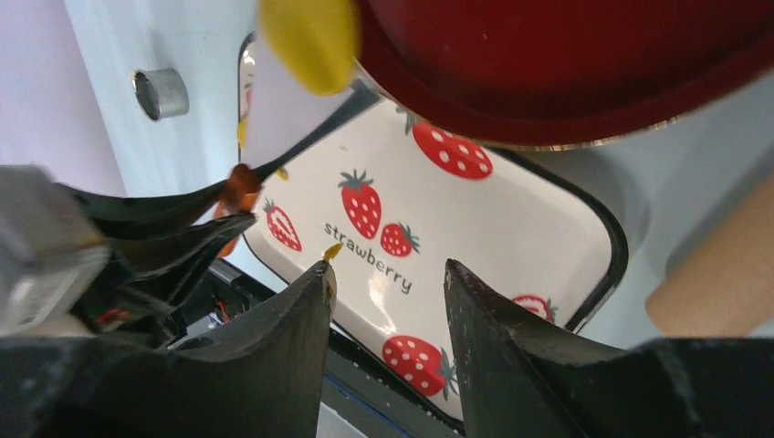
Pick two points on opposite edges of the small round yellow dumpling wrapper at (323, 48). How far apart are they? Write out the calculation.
Physical size ≈ 3.6 cm
Edge pixels: (270, 48), (358, 48)
Size in the image = 358 - 270 = 88 px
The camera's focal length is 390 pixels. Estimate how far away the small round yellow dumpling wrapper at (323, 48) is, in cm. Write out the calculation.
Depth = focal length × physical size / size in the image = 390 × 3.6 / 88 = 16.0 cm
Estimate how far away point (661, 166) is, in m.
0.21
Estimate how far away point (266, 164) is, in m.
0.24
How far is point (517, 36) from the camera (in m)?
0.22
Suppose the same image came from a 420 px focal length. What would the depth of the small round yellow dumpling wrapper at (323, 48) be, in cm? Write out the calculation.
Depth = focal length × physical size / size in the image = 420 × 3.6 / 88 = 17.2 cm
